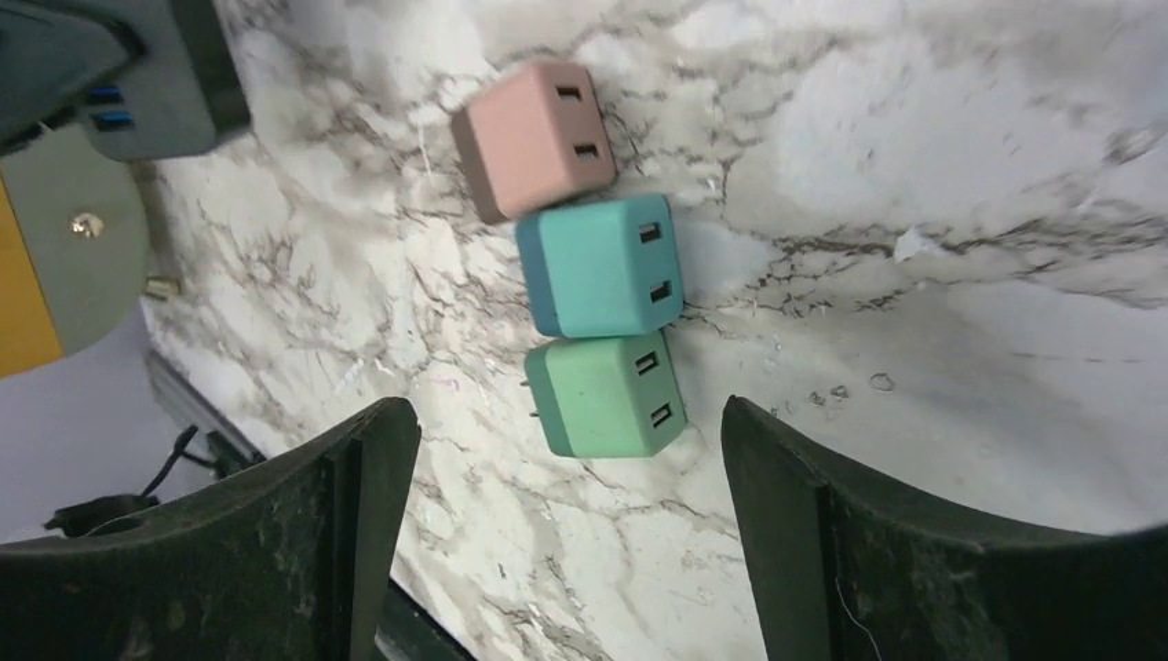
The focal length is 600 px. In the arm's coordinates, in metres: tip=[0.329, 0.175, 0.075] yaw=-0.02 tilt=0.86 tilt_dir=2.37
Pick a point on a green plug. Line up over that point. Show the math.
Green plug: pixel (602, 382)
Spot straight below the gripper: (698, 343)
Gap right in the image ~ -0.019 m
Gap up in the image ~ -0.010 m
Image right, in the arm's axes = (cos(yaw), sin(yaw)) = (cos(-0.02), sin(-0.02)) = (1.000, -0.020)
Image up, in the arm's axes = (-sin(yaw), cos(yaw)) = (0.020, 1.000)
Move = gap right * image right + gap up * image up = -0.019 * (1.000, -0.020) + (-0.010) * (0.020, 1.000) = (-0.019, -0.010) m
New position = tip + move = (0.329, 0.175) + (-0.019, -0.010) = (0.310, 0.165) m
Length of the move = sqrt((-0.019)**2 + (-0.010)**2) = 0.021 m
Already lined up (within 0.02 m)? 0.021 >= 0.02, so no
